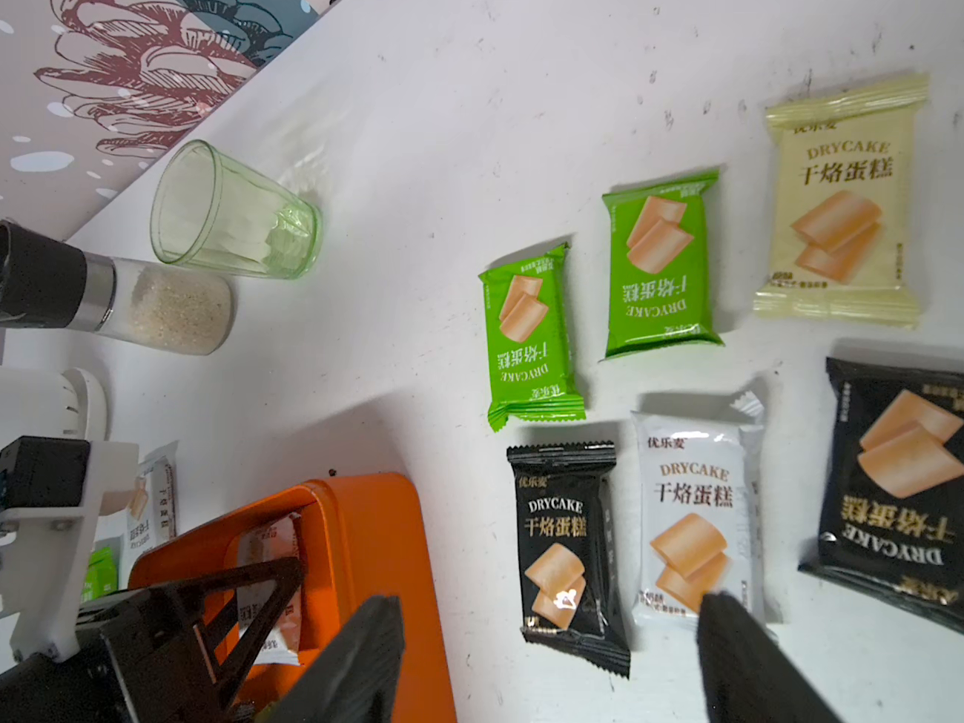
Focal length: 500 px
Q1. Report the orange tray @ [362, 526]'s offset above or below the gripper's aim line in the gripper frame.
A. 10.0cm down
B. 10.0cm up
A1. A.

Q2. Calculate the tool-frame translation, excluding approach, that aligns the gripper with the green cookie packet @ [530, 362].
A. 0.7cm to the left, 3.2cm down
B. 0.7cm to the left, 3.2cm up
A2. A.

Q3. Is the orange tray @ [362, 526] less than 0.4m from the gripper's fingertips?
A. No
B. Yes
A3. B.

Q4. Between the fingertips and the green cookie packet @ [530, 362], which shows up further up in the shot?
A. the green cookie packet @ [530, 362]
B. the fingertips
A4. A.

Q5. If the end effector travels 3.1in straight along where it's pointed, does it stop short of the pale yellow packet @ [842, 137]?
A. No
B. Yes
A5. B.

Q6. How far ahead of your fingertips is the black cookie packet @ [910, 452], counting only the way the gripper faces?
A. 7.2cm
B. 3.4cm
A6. A.

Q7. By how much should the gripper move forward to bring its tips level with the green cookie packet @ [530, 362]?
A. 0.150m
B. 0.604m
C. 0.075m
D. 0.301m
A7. A.

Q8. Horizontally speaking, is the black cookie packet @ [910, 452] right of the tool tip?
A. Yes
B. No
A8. A.

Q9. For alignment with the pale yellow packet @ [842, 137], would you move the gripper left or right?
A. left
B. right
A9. B.

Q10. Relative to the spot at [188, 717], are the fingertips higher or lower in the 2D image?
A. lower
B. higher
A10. B.

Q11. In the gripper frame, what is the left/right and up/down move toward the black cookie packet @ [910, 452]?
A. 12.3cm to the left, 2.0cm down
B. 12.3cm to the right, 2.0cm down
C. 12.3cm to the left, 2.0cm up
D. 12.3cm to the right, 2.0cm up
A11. B.

